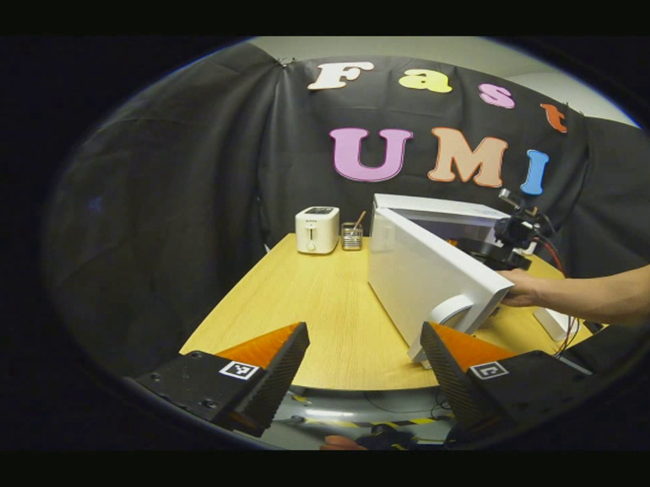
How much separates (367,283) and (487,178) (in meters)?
0.694

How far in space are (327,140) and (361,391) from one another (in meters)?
0.855

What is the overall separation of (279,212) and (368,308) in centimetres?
62.6

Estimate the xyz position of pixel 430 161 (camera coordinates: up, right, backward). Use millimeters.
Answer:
(359, 383, -688)

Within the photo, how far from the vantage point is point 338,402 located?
10.28 inches

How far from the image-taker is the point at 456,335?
4.24 inches

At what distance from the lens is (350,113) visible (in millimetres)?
673

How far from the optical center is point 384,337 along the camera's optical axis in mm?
349

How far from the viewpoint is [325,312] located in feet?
1.416

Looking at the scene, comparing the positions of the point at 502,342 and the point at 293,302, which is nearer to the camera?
the point at 502,342

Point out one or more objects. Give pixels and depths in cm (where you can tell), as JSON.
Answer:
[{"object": "small clear glass jar", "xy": [352, 237]}, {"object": "white toaster", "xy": [317, 230], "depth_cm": 68.1}, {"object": "wooden table", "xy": [332, 304], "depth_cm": 45.6}]

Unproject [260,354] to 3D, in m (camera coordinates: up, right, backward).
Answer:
(-0.068, -0.039, -0.102)

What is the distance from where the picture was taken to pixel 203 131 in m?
0.490

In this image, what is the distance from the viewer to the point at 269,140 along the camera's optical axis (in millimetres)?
748

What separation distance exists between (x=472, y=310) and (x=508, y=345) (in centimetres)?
26.1

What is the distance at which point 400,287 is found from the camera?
0.346 meters

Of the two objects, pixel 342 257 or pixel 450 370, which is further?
pixel 342 257

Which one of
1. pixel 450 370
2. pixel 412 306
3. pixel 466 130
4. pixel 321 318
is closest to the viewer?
pixel 450 370
